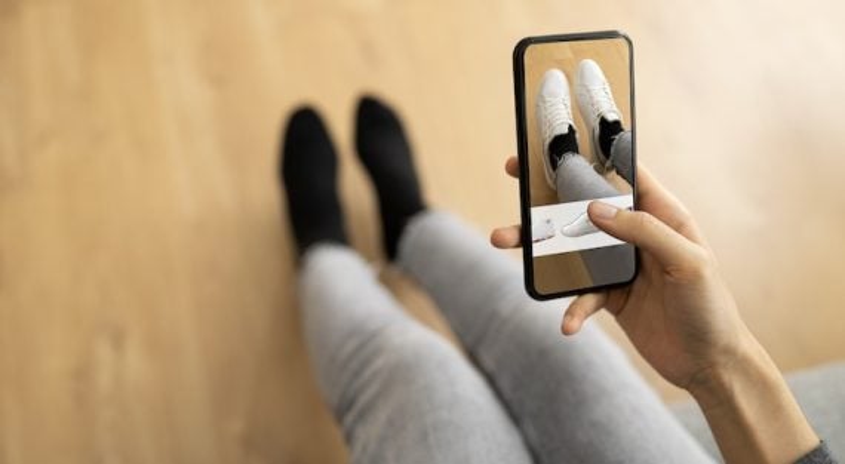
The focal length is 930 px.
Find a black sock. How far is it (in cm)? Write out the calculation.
Pixel: (387, 169)
Edge pixels: (372, 98), (395, 257)
Size in pixels = sqrt((395 - 372)**2 + (257 - 98)**2) = 161 px
Physical size ~ 25.0 cm
Distance from the camera = focal length * physical size / size in pixels = 930 * 25.0 / 161 = 144.4 cm
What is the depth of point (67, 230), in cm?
141.3
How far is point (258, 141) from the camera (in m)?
1.496
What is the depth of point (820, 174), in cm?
127.3
